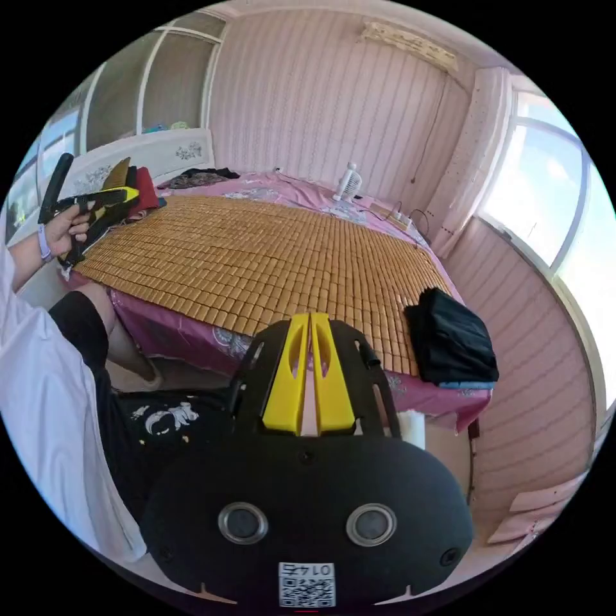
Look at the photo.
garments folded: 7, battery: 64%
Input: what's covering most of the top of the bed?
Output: it's covered by a brown mat made of lots of small tiles, over a pink sheet.
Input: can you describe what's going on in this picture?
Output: it's a fisheye view of a bedroom with pink striped walls and a bed with a brown tiled mat on it. a person on the left is holding a black and yellow gripper near some clothes, and a folded black pile sits on the right corner of the bed. another black gripper with yellow fingers is in the foreground.
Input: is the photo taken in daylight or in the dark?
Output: in bright daylight
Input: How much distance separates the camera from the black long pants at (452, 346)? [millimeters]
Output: That's 351 mm.
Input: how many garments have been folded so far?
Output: 7 garments
